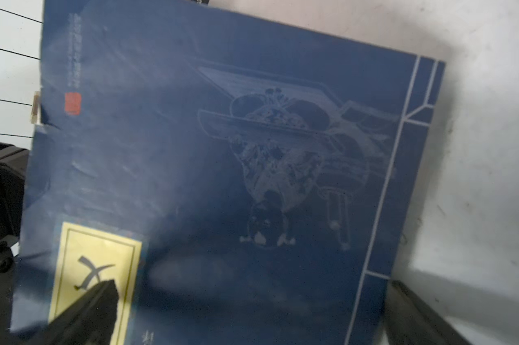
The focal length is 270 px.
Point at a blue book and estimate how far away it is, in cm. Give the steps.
Location: (231, 135)
Endpoints: (28, 165), (395, 251)
Apparent size = √((395 − 28)² + (251 − 165)²) = 377 px
Physical size ≈ 12.5 cm
Distance from the camera = focal length × physical size / apparent size = 270 × 12.5 / 377 = 9.0 cm
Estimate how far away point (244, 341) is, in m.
0.10
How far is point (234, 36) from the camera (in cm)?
8.8
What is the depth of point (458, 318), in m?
0.08
